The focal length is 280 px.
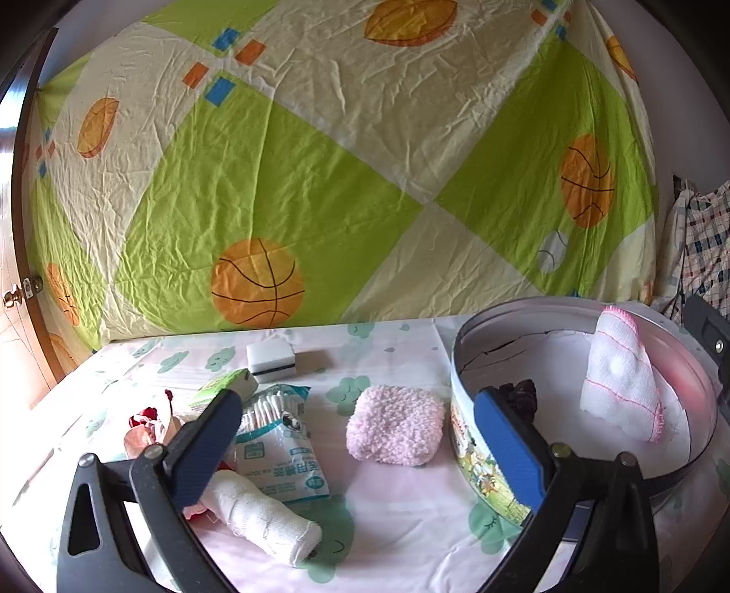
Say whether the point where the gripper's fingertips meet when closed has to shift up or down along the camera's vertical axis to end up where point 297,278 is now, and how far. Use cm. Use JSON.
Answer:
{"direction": "up", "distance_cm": 8.0}

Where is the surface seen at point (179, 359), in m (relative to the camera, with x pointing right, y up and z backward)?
(-0.283, -0.076, -0.379)

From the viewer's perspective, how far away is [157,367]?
35.4cm

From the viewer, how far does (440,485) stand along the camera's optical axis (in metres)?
0.163

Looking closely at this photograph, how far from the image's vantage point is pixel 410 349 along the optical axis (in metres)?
0.342

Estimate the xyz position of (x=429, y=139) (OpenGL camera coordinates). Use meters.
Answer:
(0.091, 0.217, -0.296)

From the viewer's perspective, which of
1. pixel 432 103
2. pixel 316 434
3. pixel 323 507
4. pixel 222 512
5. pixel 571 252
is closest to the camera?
pixel 222 512

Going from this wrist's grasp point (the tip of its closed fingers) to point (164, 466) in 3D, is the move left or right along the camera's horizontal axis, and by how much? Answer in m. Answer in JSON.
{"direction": "left", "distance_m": 0.056}

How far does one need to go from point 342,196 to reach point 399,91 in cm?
16.2

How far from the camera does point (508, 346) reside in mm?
294

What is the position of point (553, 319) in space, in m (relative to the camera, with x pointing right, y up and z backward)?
(0.245, -0.010, -0.286)

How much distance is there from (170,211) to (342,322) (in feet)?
1.048

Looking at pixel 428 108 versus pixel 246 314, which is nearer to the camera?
pixel 428 108

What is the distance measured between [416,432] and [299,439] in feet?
0.284

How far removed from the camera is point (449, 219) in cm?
35.5

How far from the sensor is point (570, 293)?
15.13 inches

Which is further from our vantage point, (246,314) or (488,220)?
(246,314)

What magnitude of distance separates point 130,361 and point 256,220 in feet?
1.157

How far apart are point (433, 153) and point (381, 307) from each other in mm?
234

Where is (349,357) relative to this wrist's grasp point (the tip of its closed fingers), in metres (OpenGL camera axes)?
(-0.009, -0.022, -0.216)

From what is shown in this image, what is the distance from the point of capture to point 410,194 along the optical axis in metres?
0.329

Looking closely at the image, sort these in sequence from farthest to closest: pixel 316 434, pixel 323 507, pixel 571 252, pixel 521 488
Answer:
pixel 571 252 > pixel 316 434 > pixel 323 507 > pixel 521 488

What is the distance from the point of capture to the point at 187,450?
0.216ft

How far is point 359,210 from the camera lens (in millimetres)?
338

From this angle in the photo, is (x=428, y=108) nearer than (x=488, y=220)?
Yes

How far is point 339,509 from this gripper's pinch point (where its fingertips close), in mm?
104

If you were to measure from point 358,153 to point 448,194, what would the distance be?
0.425ft
